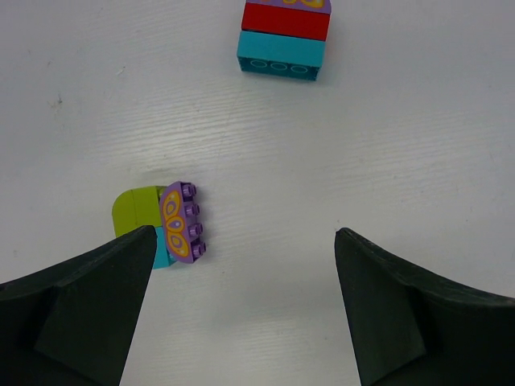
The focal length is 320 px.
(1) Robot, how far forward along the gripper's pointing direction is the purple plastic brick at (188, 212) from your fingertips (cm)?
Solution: 6.1 cm
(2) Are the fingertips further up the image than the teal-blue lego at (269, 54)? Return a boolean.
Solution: False
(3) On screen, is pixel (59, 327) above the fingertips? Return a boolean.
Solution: False
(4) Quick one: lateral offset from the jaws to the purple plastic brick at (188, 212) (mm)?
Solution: Left: 45 mm
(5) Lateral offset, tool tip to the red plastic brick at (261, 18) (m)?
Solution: Right: 0.010 m
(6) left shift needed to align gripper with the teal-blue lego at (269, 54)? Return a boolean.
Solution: False
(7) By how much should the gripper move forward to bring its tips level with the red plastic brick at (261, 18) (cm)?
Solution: 16.5 cm
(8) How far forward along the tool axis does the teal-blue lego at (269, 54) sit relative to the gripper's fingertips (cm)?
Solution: 14.6 cm
